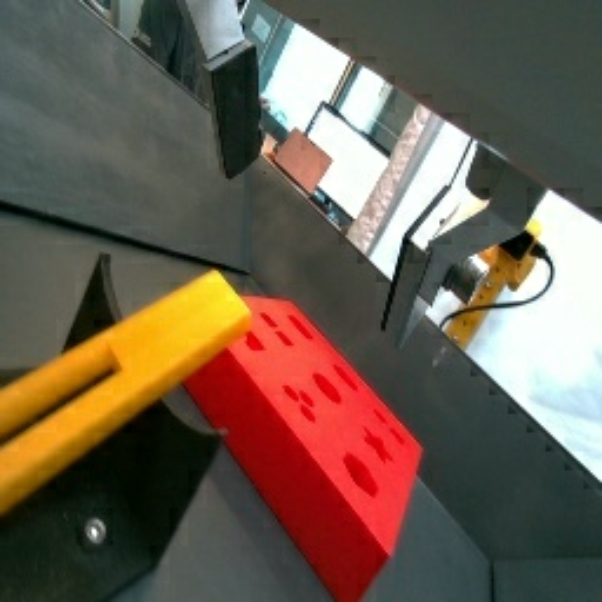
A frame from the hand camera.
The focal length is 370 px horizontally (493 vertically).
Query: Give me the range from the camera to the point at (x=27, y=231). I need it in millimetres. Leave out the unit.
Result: 333
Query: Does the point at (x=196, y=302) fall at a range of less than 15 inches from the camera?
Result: Yes
